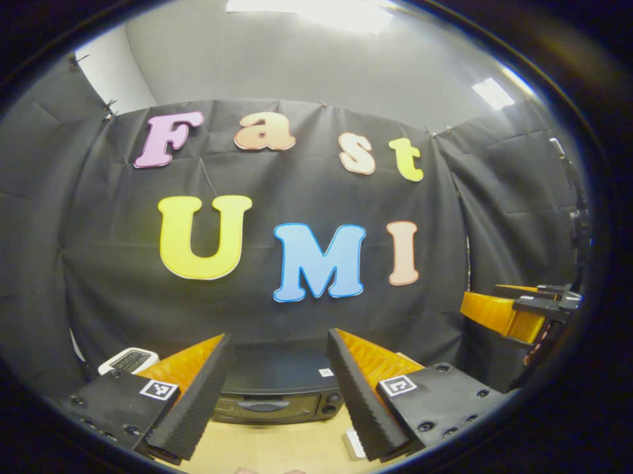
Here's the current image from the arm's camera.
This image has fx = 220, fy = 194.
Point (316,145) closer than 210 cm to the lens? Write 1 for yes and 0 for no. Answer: 1
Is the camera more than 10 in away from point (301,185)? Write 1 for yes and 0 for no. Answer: 1
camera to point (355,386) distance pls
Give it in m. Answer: About 0.075 m.
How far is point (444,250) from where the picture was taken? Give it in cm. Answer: Around 94.5 cm.
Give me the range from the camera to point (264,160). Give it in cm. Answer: Its depth is about 78.7 cm.
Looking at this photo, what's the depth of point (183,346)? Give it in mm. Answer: Point (183,346) sits about 593 mm away.
